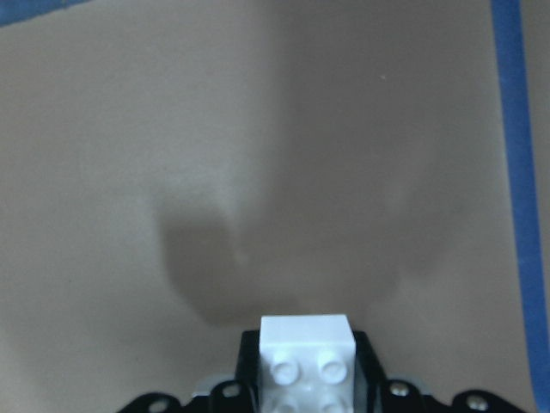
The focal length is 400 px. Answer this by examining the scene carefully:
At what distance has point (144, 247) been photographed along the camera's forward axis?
0.161 metres

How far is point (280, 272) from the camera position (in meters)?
0.164

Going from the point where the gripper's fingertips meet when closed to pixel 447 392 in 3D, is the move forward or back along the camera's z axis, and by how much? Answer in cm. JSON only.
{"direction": "forward", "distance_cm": 2.1}

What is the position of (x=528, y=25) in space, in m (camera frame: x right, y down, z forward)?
(0.089, -0.065, 0.141)

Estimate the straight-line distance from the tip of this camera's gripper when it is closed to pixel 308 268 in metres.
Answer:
0.033

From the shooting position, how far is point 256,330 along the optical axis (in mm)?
154

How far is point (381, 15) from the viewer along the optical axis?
140mm

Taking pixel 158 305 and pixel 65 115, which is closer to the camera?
pixel 65 115

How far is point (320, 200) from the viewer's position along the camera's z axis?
157mm

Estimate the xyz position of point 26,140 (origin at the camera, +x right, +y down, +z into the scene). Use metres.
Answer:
(-0.094, -0.025, 0.149)

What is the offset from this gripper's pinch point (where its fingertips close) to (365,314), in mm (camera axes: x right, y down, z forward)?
(25, -12, 10)

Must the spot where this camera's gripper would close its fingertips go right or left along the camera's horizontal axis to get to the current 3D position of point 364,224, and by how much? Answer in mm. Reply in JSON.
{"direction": "right", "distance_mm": 23}

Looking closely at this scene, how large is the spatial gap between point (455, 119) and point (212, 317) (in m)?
0.125

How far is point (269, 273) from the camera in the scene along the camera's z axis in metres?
0.164

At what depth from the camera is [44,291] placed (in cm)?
16.4

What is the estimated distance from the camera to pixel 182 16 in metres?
0.139

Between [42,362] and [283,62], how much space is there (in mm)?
161

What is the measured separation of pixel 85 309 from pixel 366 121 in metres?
0.137

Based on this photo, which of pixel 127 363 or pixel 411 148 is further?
pixel 127 363

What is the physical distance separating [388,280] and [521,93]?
8.7 centimetres

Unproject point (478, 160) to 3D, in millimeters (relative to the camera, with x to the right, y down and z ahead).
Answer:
(78, -18, 154)

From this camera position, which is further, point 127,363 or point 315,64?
point 127,363

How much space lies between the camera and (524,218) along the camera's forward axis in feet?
0.527

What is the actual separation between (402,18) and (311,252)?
93 mm
